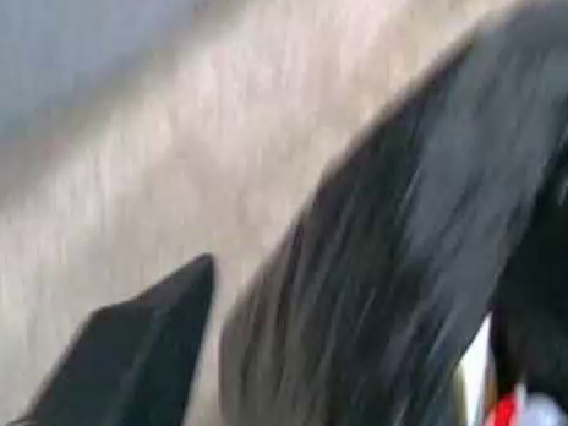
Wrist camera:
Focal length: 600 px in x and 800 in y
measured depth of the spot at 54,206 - 0.414 m
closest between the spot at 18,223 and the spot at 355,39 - the spot at 18,223
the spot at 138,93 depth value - 0.473 m
